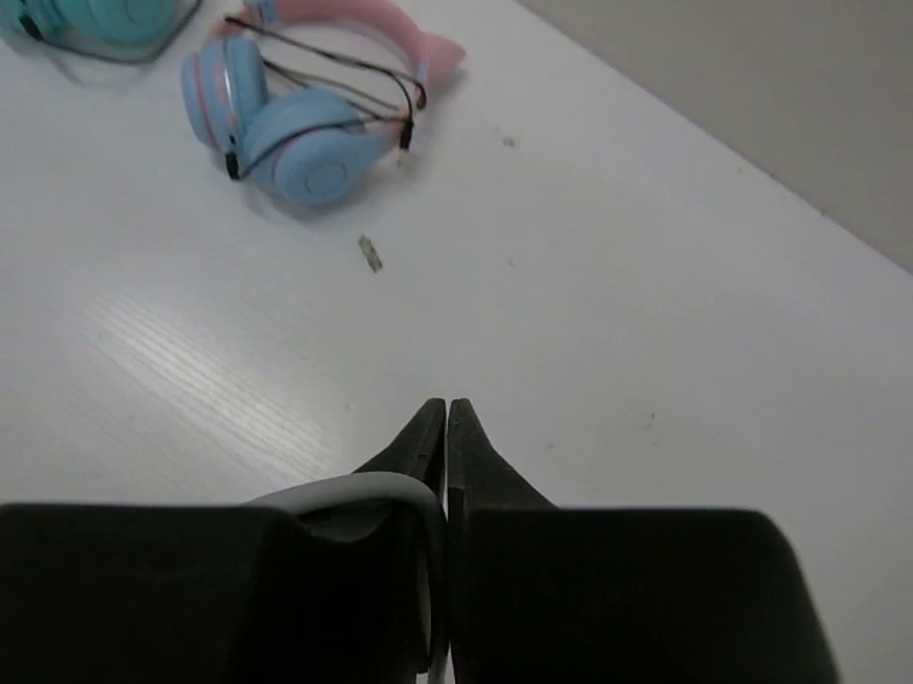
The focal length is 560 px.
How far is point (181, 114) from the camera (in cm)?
44.9
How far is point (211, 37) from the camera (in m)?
0.431
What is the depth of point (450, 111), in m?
0.497
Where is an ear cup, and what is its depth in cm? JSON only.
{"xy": [315, 167], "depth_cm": 39.4}
